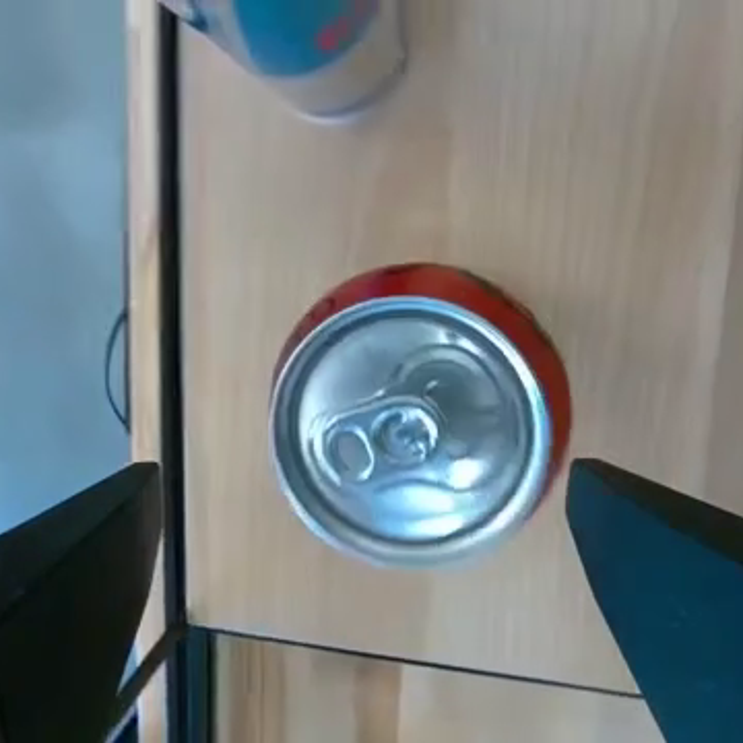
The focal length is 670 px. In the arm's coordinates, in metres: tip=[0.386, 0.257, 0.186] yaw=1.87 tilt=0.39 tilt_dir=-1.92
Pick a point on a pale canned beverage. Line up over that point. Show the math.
Pale canned beverage: at (320, 48)
Spot straight below the gripper: (429, 425)
Gap right in the picture ~ -0.030 m
Gap up in the picture ~ 0.097 m
Picture right, in the arm's axes = (cos(yaw), sin(yaw)) = (cos(1.87), sin(1.87)) = (-0.295, 0.956)
Picture up, in the arm's axes = (-sin(yaw), cos(yaw)) = (-0.956, -0.295)
Move = gap right * picture right + gap up * picture up = -0.030 * (-0.295, 0.956) + 0.097 * (-0.956, -0.295) = (-0.084, -0.057) m
Target = tip + move = (0.386, 0.257) + (-0.084, -0.057) = (0.302, 0.200) m
Distance to move = sqrt((-0.084)**2 + (-0.057)**2) = 0.102 m
Already lined up (within 0.02 m)? 0.102 >= 0.02, so no
